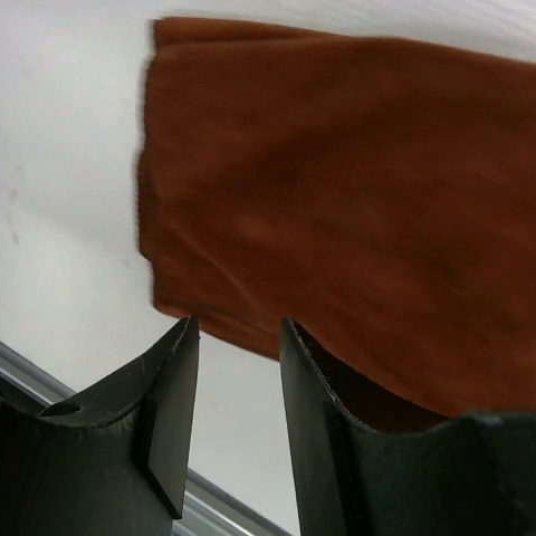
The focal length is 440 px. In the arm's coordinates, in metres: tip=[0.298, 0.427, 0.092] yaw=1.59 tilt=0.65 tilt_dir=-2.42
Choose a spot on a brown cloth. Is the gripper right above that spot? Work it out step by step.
Brown cloth: pixel (383, 192)
Where the gripper would land: (301, 264)
Offset right in the image ≈ 0.033 m
Offset up in the image ≈ 0.036 m
Image right, in the arm's axes = (cos(yaw), sin(yaw)) = (cos(1.59), sin(1.59)) = (-0.019, 1.000)
Image up, in the arm's axes = (-sin(yaw), cos(yaw)) = (-1.000, -0.019)
Move = offset right × image right + offset up × image up = 0.033 × (-0.019, 1.000) + 0.036 × (-1.000, -0.019) = (-0.037, 0.032) m
Goal = tip + move = (0.298, 0.427) + (-0.037, 0.032) = (0.261, 0.459) m
Distance to move = √((-0.037)² + 0.032²) = 0.049 m
Lined up (within 0.02 m)? 0.049 ≥ 0.02, so no
